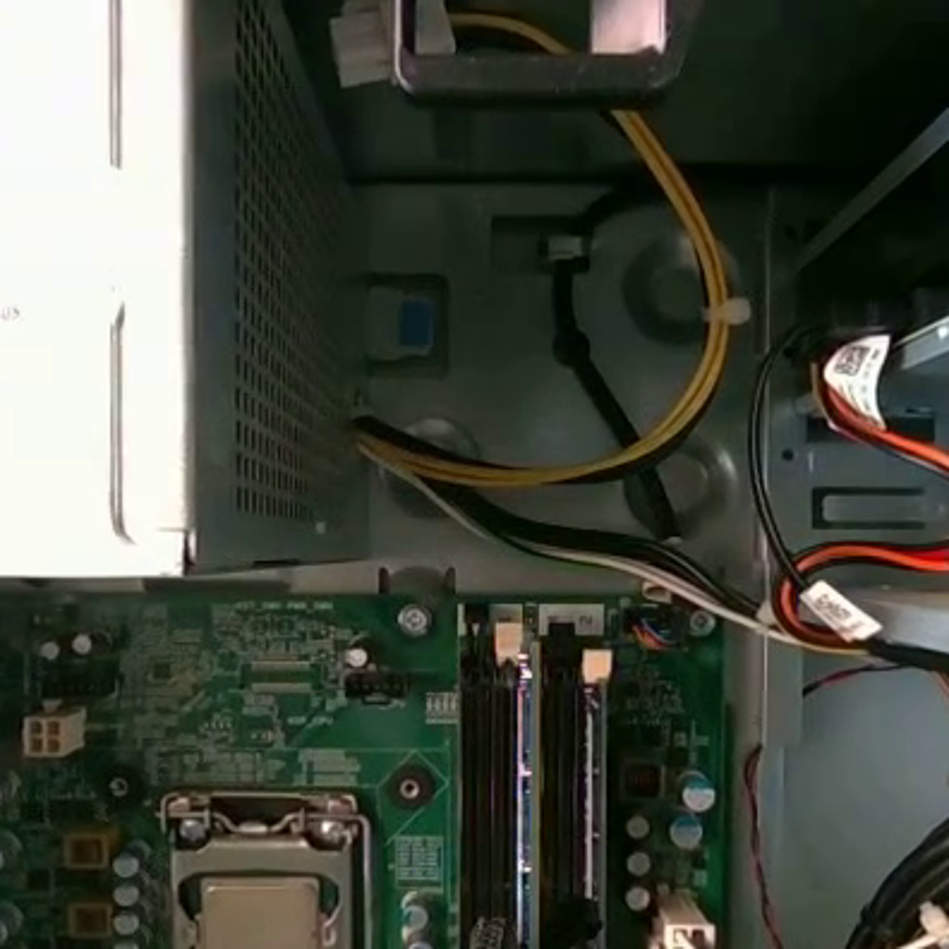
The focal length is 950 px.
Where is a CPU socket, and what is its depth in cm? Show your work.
Location: (264, 861)
Edge pixels: (173, 919), (355, 919)
Span in the image = 355 - 173 = 182 px
Actual span ≈ 4.6 cm
Distance from the camera = focal length * actual span / span in the image = 950 * 4.6 / 182 = 24.0 cm
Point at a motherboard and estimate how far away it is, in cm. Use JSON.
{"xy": [121, 837], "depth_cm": 24.4}
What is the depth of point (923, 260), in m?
0.173
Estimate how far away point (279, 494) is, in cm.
14.6
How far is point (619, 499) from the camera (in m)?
0.251
